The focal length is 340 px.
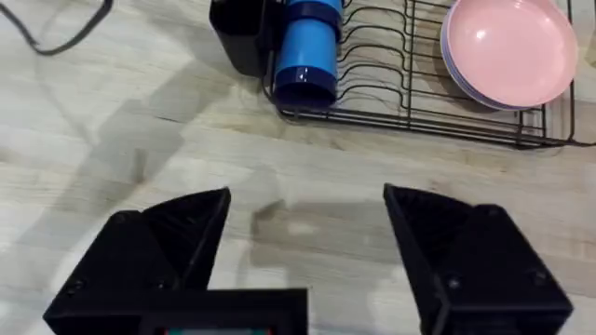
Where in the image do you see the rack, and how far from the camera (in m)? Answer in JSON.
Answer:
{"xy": [410, 112], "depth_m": 0.473}

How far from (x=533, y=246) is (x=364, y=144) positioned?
26.2cm

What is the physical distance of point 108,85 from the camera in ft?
1.47

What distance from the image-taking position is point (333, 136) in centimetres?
45.9

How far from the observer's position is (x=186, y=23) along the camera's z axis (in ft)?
1.55

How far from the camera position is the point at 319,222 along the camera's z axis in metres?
0.44

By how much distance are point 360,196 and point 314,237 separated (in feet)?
0.27

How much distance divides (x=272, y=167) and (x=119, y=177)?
0.630ft

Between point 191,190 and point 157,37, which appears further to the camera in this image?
point 157,37

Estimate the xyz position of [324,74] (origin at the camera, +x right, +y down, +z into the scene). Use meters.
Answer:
(0.025, -0.097, 0.376)

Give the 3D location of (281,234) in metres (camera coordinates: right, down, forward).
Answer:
(-0.026, 0.092, 0.431)

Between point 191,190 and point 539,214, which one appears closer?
point 191,190

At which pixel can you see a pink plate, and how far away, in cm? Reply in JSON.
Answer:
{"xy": [507, 42], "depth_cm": 46.5}

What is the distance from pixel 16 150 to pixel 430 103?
0.54 meters

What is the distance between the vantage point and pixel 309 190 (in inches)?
17.47

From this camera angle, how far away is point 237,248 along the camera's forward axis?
424 millimetres

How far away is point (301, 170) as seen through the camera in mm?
448

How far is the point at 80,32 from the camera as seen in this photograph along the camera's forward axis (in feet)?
1.51
